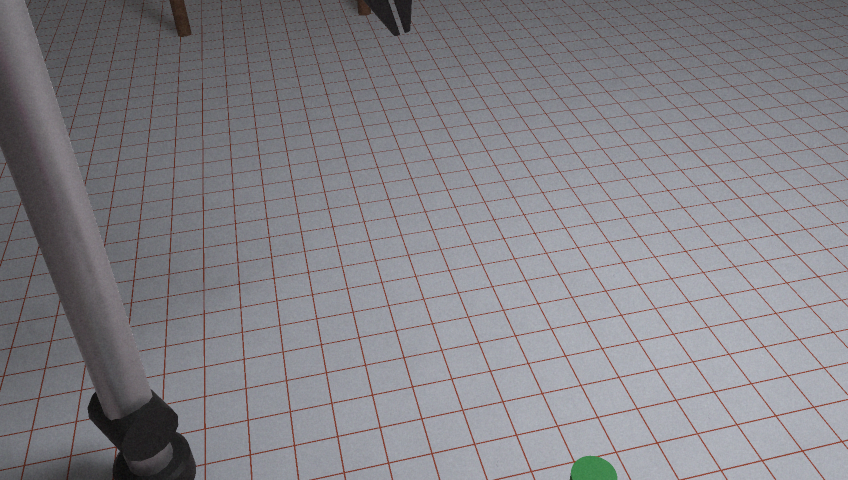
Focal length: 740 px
i need the depth for the spot at [150, 400]
Answer: 636 mm
Of the spot at [509, 444] and the spot at [129, 163], which lies nearer to the camera?
Answer: The spot at [509, 444]
The spot at [90, 417] or the spot at [155, 112]: which one is nearer the camera?
Answer: The spot at [90, 417]
Which is nearer to us in this shot, the spot at [239, 443] or the spot at [91, 152]?
Answer: The spot at [239, 443]
